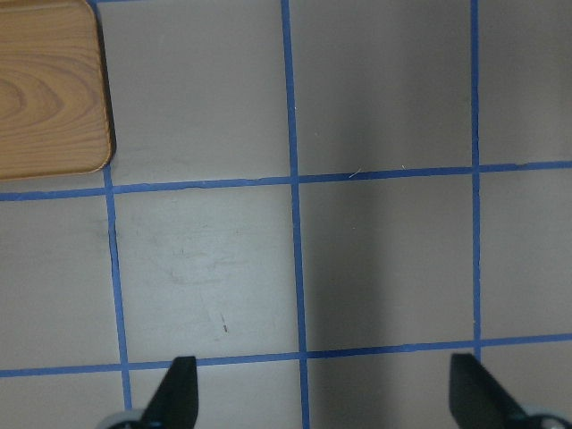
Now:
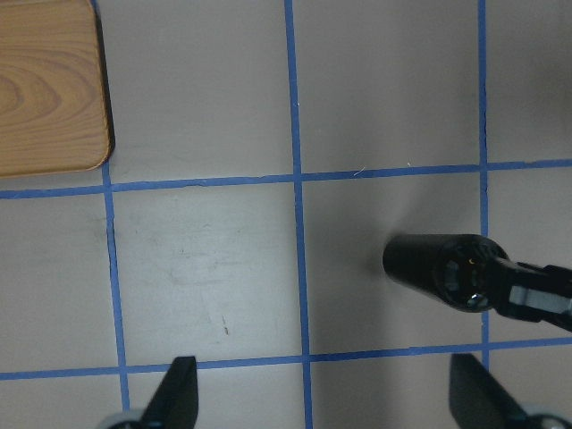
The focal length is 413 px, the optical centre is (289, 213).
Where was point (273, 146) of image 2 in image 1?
[271, 148]
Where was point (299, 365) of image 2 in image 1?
[297, 361]
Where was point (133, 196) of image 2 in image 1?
[134, 197]
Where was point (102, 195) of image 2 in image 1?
[104, 197]
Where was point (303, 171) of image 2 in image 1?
[300, 173]
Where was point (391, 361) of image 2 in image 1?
[387, 358]
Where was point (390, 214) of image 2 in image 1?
[384, 215]
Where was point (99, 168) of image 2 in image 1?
[101, 171]
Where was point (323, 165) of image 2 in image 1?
[320, 168]
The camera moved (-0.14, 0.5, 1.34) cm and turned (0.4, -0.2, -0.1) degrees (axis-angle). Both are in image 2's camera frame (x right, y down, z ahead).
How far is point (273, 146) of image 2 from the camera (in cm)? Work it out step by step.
In image 1: (271, 148)
Lens distortion: small
Without the rotation = (271, 148) rotated by (-0.4, 0.2, 0.1) degrees = (273, 151)
Disparity in y = 151 − 146 = 5 px, too small to triangulate
Depth by eye ≈ 52.6 cm
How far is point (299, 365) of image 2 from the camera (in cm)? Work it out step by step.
In image 1: (297, 361)
Lens distortion: small
Without the rotation = (297, 361) rotated by (-0.4, 0.2, 0.1) degrees = (298, 364)
Disparity in x = 298 − 299 = -1 px, too small to triangulate
Depth by eye ≈ 54.8 cm
